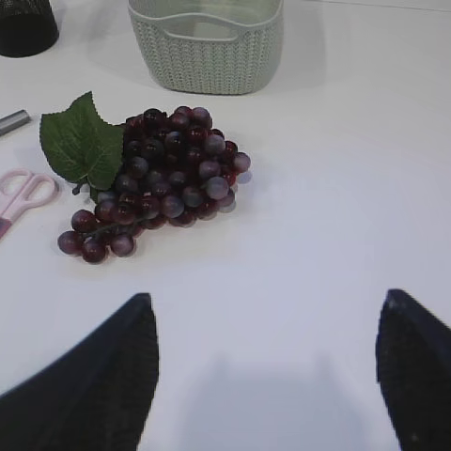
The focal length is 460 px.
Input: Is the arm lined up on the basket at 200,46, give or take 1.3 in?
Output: no
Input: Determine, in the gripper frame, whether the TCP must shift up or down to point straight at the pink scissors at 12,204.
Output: down
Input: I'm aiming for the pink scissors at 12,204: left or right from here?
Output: left
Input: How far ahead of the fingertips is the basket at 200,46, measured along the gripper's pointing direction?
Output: 37.8 cm
